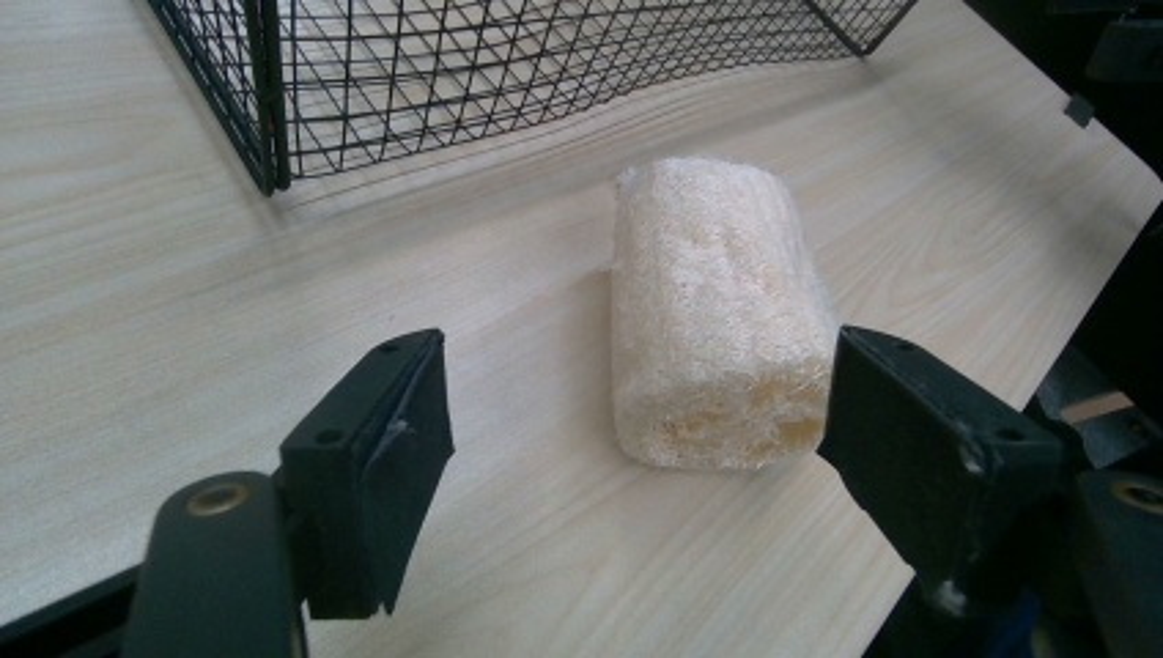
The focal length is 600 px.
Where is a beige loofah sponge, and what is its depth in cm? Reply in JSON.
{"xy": [725, 319], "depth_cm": 14.4}
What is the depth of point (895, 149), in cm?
33.5
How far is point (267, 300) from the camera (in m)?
0.17
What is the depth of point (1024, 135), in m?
0.41
